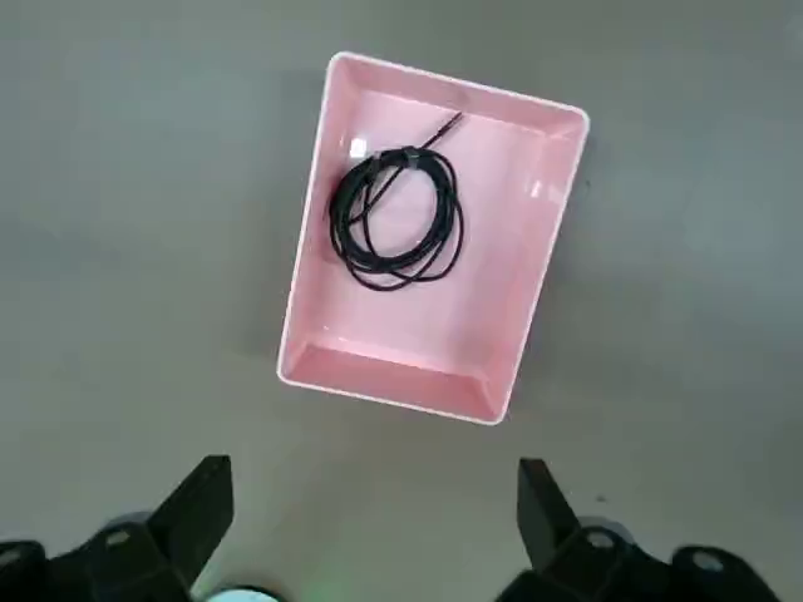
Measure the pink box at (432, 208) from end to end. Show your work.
Actual span ≈ 32.4 cm
Edge pixels: (388, 402), (462, 81)
Apparent span = sqrt((462 - 388)^2 + (402 - 81)^2) = 329 px
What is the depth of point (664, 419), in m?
0.621
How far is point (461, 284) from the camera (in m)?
0.579
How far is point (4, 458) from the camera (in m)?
0.632
